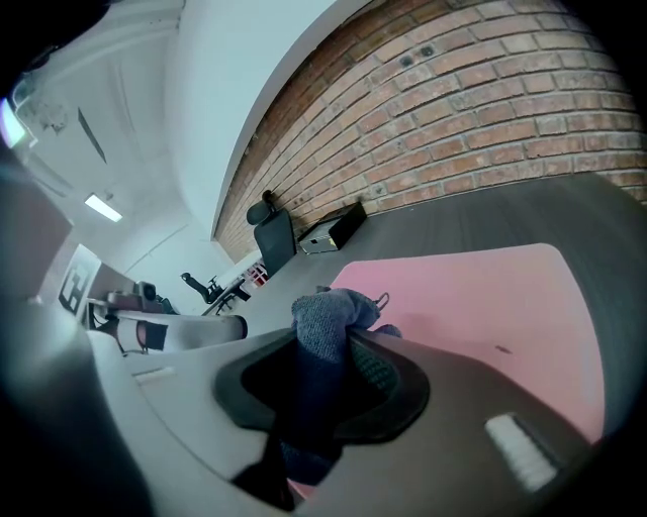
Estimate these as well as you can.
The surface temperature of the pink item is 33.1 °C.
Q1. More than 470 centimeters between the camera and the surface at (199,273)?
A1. nope

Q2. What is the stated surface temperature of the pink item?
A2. 33.1 °C.

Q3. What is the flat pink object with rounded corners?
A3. A mat or thin board.

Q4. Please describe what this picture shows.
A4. The picture is a wide-angle indoor view of a gripper over a flat surface with a bunched cloth and a pink mat, with office-like furniture and bare masonry in the background.

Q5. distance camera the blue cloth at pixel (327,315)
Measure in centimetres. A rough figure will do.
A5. 9 centimeters

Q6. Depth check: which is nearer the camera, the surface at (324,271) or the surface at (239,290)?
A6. the surface at (324,271)

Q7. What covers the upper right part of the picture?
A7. It is a brick wall.

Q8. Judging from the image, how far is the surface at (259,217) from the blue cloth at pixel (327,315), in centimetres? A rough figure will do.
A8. 105 centimeters

